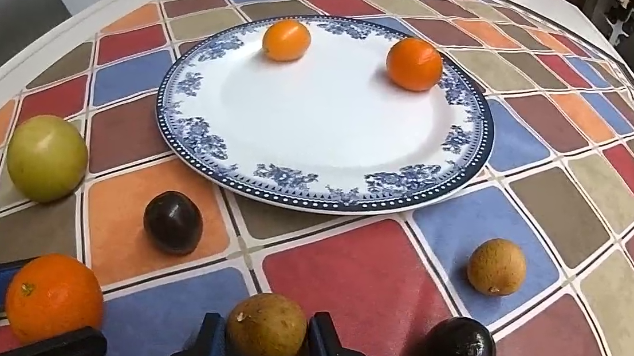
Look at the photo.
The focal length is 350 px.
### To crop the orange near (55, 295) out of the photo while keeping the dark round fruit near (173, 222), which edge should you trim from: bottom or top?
bottom

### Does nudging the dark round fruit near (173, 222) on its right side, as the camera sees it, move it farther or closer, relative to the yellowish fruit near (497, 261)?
farther

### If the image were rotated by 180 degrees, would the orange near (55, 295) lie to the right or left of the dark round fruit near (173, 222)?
right

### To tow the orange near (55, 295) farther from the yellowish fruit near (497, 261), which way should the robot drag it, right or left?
left

